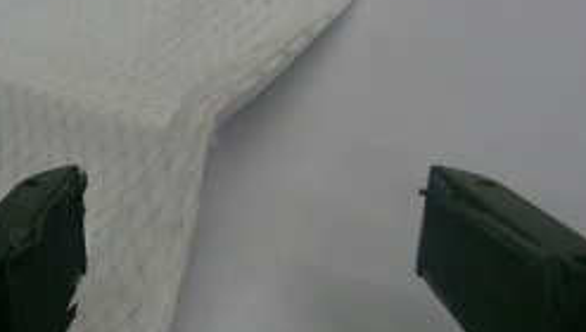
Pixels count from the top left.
Between the spot at pixel (489, 79) and the spot at pixel (518, 326), the one more in the foreground is the spot at pixel (518, 326).
Between the spot at pixel (518, 269) and the spot at pixel (561, 131), the one more in the foreground is the spot at pixel (518, 269).
Between the spot at pixel (577, 124) and the spot at pixel (425, 269), the one more in the foreground is the spot at pixel (425, 269).
The depth of the spot at pixel (117, 221) is 15 cm.
A string stretched from the spot at pixel (561, 131) to the spot at pixel (425, 269) would measure 8 cm.
As the crow flies, the spot at pixel (518, 326) to the spot at pixel (117, 221) is 11 cm.
